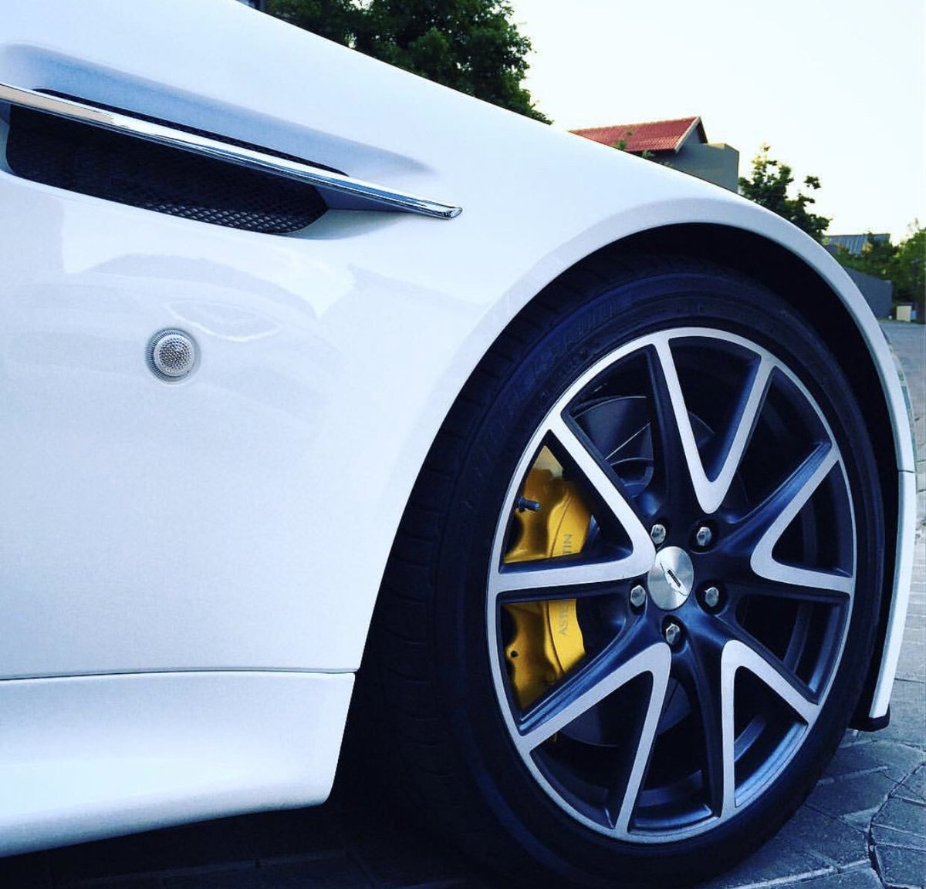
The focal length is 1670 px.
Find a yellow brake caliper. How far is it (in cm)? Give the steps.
Pixel: (550, 618)
Edge pixels: (535, 699), (552, 455)
Span in pixels = sqrt((552 - 535)^2 + (699 - 455)^2) = 245 px
Physical span ≈ 24.3 cm
Depth = focal length * physical span / span in pixels = 1670 * 24.3 / 245 = 165.6 cm
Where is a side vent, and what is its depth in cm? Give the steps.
Pixel: (157, 175)
Edge pixels: (9, 139), (320, 213)
Span in pixels = sqrt((320 - 9)^2 + (213 - 139)^2) = 320 px
Physical span ≈ 26.5 cm
Depth = focal length * physical span / span in pixels = 1670 * 26.5 / 320 = 138.3 cm
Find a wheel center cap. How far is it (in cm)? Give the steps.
Pixel: (670, 578)
Edge pixels: (665, 611), (676, 547)
Span in pixels = sqrt((676 - 665)^2 + (611 - 547)^2) = 65 px
Physical span ≈ 6.4 cm
Depth = focal length * physical span / span in pixels = 1670 * 6.4 / 65 = 164.4 cm
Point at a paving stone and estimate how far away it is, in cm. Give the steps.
Pixel: (852, 794)
Edge pixels: (806, 803), (895, 785)
Span in pixels = sqrt((895 - 806)^2 + (803 - 785)^2) = 91 px
Physical span ≈ 10.6 cm
Depth = focal length * physical span / span in pixels = 1670 * 10.6 / 91 = 194.5 cm
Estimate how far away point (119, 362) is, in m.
1.339
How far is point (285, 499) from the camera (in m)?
1.408
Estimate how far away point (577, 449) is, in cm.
158.5
